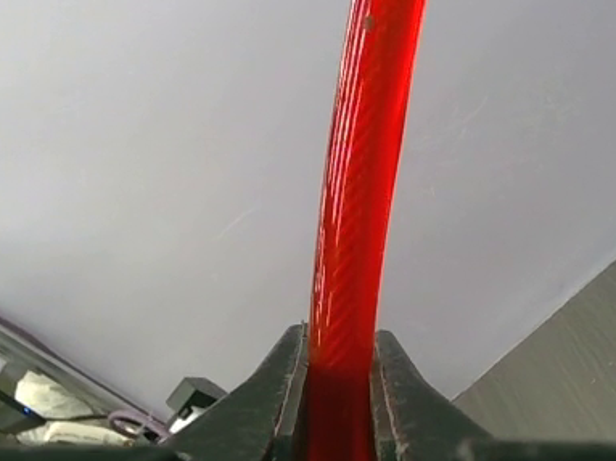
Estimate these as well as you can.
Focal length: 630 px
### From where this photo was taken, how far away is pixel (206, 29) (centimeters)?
~83.4 cm.

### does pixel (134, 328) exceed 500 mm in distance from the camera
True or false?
True.

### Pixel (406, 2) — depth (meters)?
~0.105 m.

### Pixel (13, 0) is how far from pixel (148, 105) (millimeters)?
~199 mm.

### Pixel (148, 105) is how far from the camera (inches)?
~34.3 in.

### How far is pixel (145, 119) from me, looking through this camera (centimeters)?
~87.7 cm.

